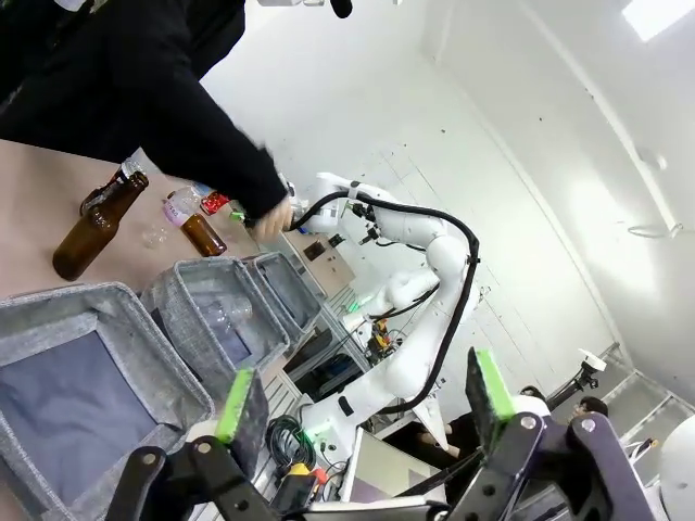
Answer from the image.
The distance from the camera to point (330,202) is 44 in.
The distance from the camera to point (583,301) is 125 in.
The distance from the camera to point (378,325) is 106 in.
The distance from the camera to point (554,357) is 129 in.
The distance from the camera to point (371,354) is 85 in.
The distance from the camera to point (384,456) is 46 in.
